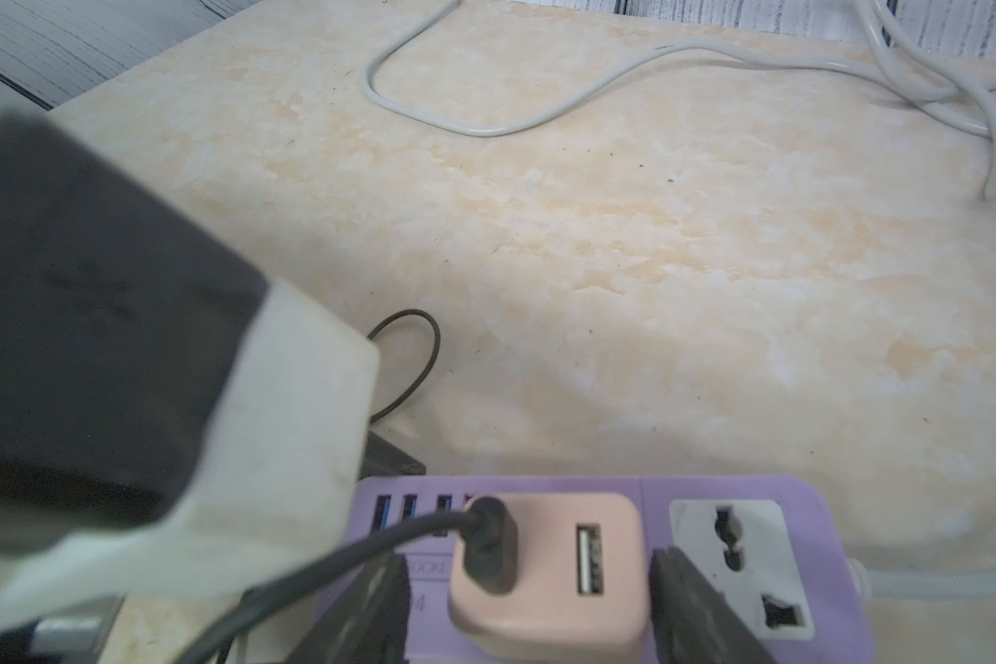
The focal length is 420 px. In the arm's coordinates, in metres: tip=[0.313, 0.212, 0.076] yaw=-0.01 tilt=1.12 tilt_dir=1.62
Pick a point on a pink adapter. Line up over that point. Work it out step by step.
Pink adapter: pixel (550, 622)
Spot straight below the gripper: (530, 547)
Error right in the image: about 0.005 m
Error up in the image: about -0.014 m
Image right, in the arm's axes = (cos(yaw), sin(yaw)) = (cos(-0.01), sin(-0.01)) = (1.000, -0.010)
Image up, in the arm's axes = (-sin(yaw), cos(yaw)) = (0.010, 1.000)
Move = error right * image right + error up * image up = 0.005 * (1.000, -0.010) + (-0.014) * (0.010, 1.000) = (0.005, -0.014) m
Target = tip + move = (0.313, 0.212) + (0.005, -0.014) = (0.318, 0.198) m
Length of the move = sqrt(0.005^2 + (-0.014)^2) = 0.015 m
Lined up before moving (within 0.02 m)? 0.015 < 0.02, so yes
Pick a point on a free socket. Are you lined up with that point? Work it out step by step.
Free socket: pixel (738, 557)
Spot straight below the gripper: (530, 547)
Error right in the image: about 0.051 m
Error up in the image: about 0.001 m
Image right, in the arm's axes = (cos(yaw), sin(yaw)) = (cos(-0.01), sin(-0.01)) = (1.000, -0.010)
Image up, in the arm's axes = (-sin(yaw), cos(yaw)) = (0.010, 1.000)
Move = error right * image right + error up * image up = 0.051 * (1.000, -0.010) + 0.001 * (0.010, 1.000) = (0.051, 0.000) m
Target = tip + move = (0.313, 0.212) + (0.051, 0.000) = (0.364, 0.212) m
Length of the move = sqrt(0.051^2 + 0.000^2) = 0.051 m
Lined up (within 0.02 m)? 0.051 >= 0.02, so no
